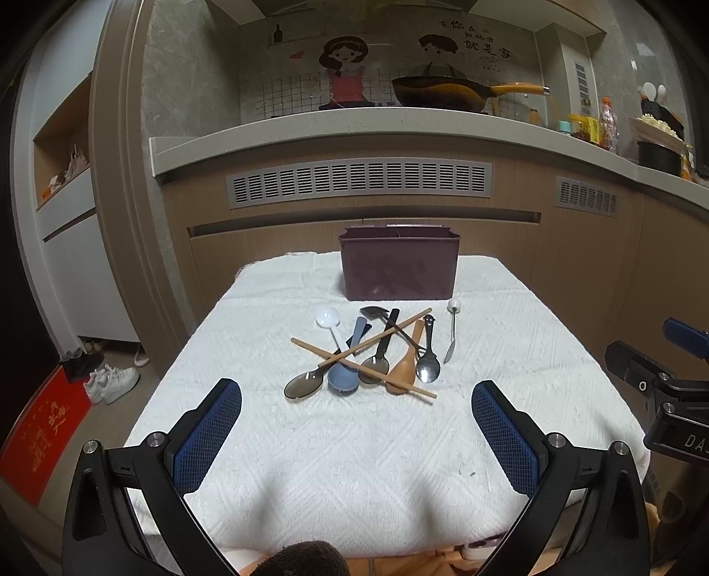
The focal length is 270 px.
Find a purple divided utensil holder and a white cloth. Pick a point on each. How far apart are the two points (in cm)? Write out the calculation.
Purple divided utensil holder: pixel (395, 261), depth ≈ 40.1 cm
White cloth: pixel (372, 472), depth ≈ 19.0 cm
Gap in the image plane ≈ 20.4 cm
Depth gap = 40.1 - 19.0 = 21.1 cm
Distance = √(gap in the image plane² + depth gap²) = √(20.4² + 21.1²) = 29.3 cm
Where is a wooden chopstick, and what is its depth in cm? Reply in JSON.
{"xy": [397, 383], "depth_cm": 26.6}
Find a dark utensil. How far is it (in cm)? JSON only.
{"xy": [306, 383], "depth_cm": 27.9}
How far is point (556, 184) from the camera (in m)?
0.48
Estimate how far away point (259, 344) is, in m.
0.35
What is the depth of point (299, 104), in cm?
87.7
